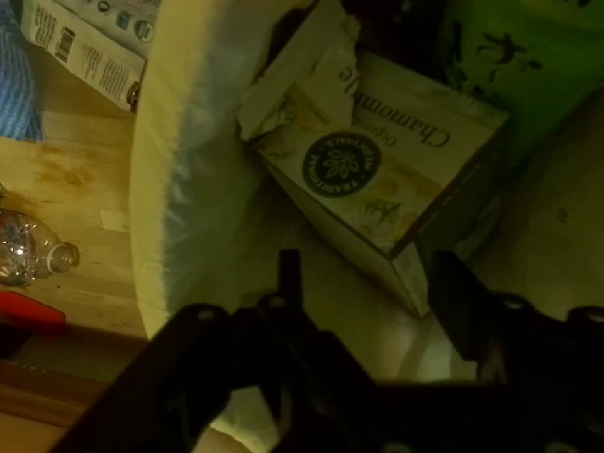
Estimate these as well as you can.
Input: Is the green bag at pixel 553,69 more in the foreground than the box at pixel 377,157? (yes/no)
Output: yes
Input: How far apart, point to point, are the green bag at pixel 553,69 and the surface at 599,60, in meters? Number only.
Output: 0.011
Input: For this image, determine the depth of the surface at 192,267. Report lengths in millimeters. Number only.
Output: 176
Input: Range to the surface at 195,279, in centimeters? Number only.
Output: 18.3
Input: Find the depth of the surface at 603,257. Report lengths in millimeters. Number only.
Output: 169
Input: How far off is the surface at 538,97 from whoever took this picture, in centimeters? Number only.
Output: 15.8
